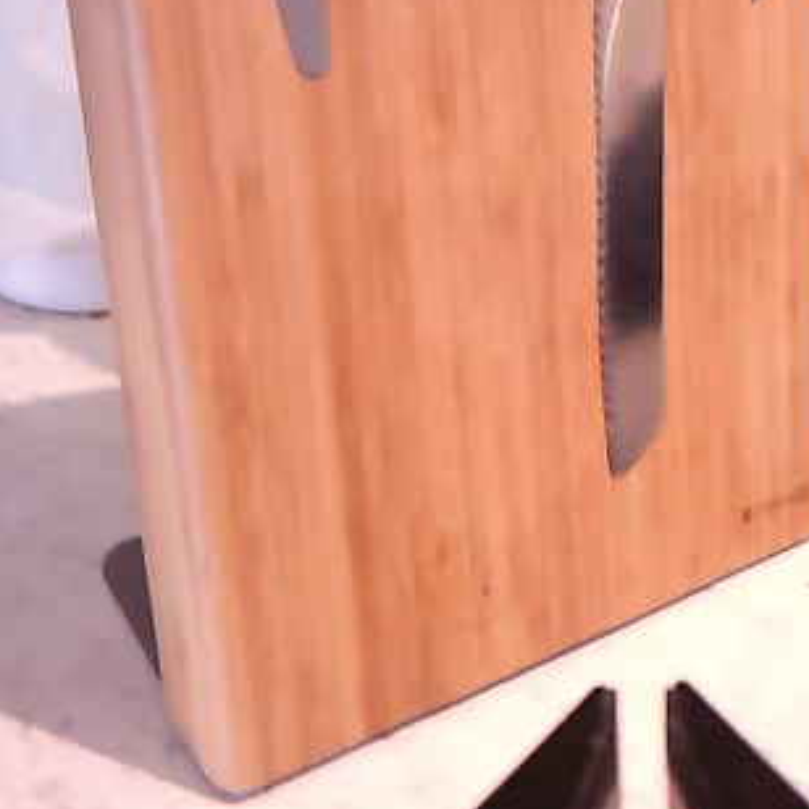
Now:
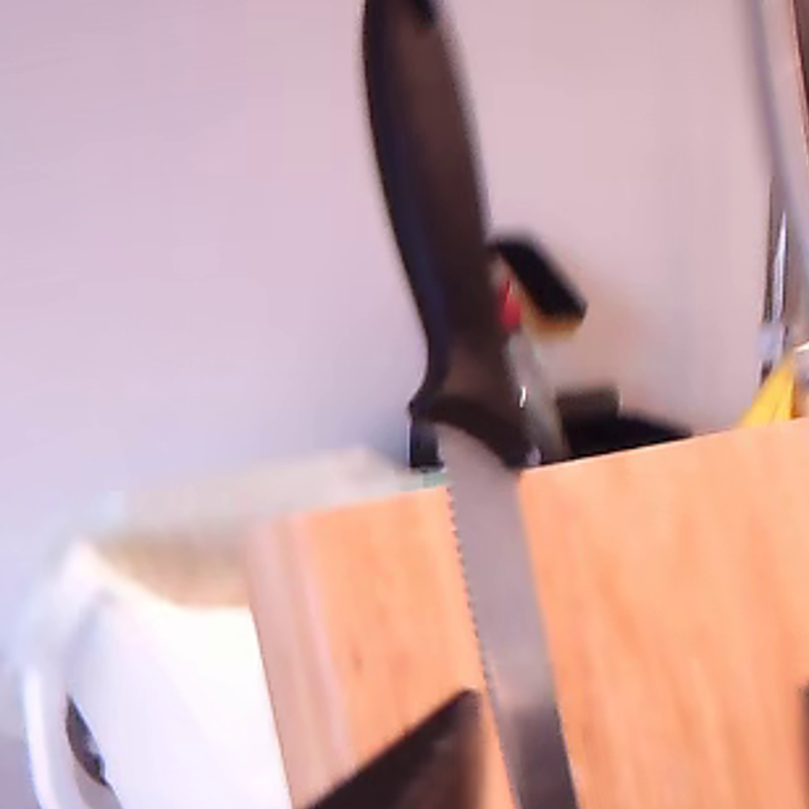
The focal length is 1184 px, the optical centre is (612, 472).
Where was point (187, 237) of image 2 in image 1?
out of view
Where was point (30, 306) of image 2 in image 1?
out of view
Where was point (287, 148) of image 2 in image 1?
out of view
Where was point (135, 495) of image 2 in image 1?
out of view
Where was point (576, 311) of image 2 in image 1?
out of view
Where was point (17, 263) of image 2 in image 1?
out of view
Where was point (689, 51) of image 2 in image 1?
out of view
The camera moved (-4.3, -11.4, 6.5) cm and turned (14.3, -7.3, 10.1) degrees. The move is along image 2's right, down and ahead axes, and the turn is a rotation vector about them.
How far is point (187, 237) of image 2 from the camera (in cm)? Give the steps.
Same point in image 1: out of view, so can't triangulate
Depth ≈ 62.8 cm
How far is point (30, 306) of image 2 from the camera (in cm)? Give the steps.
Same point in image 1: out of view, so can't triangulate
Depth ≈ 57.9 cm
